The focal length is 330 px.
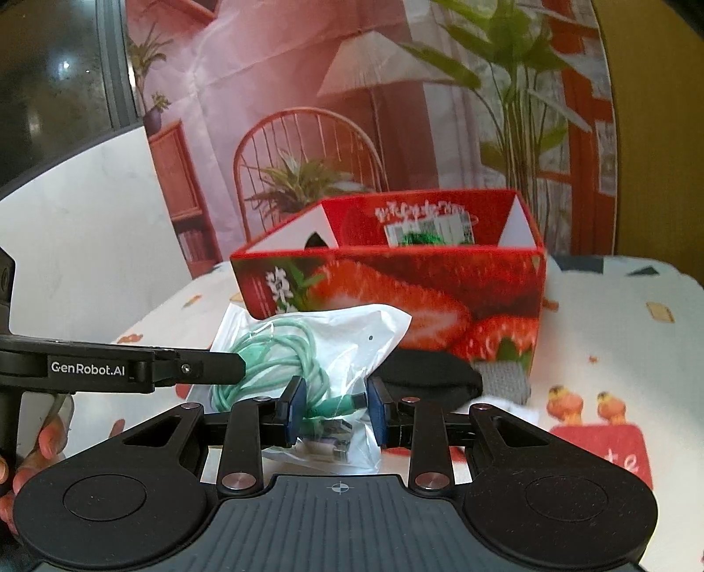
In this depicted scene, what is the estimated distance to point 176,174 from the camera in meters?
0.882

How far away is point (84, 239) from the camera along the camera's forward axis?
0.924 m

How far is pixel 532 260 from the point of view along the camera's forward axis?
0.729ft

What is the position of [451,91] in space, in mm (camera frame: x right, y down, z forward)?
(199, -385, 546)

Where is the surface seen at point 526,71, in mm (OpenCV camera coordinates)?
(335, -414, 465)

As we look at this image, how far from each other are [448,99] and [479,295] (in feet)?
1.616

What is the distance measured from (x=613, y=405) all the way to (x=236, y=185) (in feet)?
2.979

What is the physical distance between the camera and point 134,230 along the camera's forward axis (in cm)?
105.6

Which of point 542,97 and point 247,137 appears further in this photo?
point 247,137

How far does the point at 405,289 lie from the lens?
27.7cm

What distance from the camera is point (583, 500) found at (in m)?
0.040

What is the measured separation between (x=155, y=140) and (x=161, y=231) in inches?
14.91

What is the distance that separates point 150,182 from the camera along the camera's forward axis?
1.048 meters

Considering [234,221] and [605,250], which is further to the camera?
[234,221]

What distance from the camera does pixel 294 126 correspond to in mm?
695

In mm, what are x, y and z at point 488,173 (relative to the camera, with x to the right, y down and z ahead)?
(278, -231, 601)

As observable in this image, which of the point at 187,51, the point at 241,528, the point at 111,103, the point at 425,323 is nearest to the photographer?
the point at 241,528

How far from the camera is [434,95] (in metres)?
0.563

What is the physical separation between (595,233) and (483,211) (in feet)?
1.138

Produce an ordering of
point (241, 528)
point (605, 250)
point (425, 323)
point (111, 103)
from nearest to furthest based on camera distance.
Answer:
point (241, 528), point (425, 323), point (605, 250), point (111, 103)

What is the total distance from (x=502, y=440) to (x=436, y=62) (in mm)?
676

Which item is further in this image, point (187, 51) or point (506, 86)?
point (187, 51)

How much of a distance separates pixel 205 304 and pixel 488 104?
65.8cm
